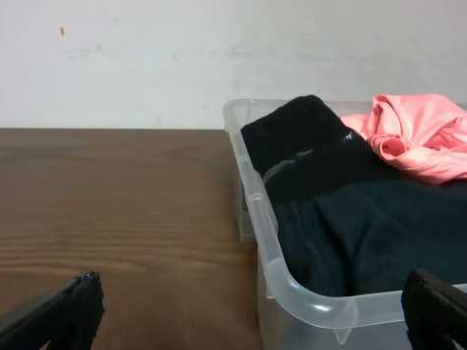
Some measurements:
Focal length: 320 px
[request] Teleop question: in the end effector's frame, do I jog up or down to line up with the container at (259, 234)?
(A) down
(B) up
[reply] (A) down
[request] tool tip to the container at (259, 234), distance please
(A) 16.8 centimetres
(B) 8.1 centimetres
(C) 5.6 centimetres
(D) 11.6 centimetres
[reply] (B) 8.1 centimetres
